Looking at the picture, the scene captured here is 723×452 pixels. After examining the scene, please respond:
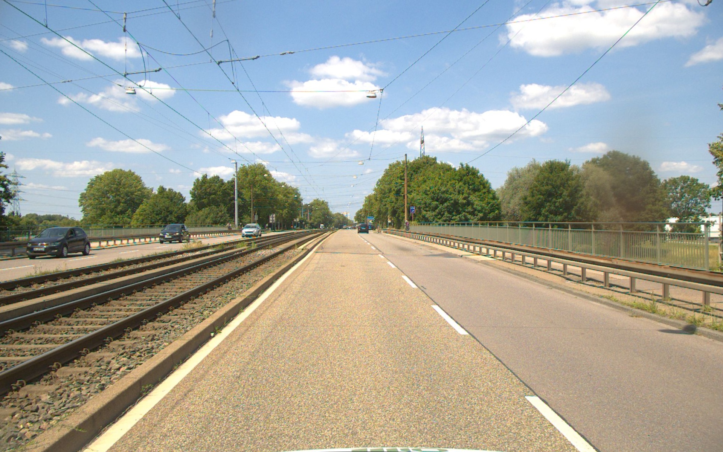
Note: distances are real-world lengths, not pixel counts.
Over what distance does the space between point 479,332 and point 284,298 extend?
16.4ft

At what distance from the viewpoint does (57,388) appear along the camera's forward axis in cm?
540

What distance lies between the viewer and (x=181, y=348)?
22.0ft

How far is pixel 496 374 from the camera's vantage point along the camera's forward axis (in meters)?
6.32

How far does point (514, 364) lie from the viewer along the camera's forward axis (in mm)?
6618

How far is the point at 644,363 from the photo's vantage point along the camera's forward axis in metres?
6.87

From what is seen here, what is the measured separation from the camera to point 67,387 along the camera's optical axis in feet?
17.6

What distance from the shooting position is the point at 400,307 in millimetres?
11106

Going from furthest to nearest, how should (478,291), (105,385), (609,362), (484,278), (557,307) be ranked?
(484,278)
(478,291)
(557,307)
(609,362)
(105,385)

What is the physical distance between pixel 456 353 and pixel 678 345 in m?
3.25

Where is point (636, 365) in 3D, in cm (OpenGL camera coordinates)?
(299, -152, -677)

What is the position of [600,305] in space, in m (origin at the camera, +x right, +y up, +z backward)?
(4.65, -1.58, -12.15)

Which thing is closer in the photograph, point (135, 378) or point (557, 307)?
point (135, 378)

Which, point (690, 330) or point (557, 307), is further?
point (557, 307)

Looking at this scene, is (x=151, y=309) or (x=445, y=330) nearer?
(x=445, y=330)

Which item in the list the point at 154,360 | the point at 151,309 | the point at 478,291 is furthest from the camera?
the point at 478,291

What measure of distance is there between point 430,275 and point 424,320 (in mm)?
8222

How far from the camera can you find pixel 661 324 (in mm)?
9888

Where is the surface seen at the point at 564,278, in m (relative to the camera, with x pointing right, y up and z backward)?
(5.34, -1.46, -16.47)

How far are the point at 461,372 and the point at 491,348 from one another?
51.5 inches

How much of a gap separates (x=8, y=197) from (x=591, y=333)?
40890 millimetres

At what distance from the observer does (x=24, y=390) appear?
524 cm

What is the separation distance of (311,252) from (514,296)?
703 inches
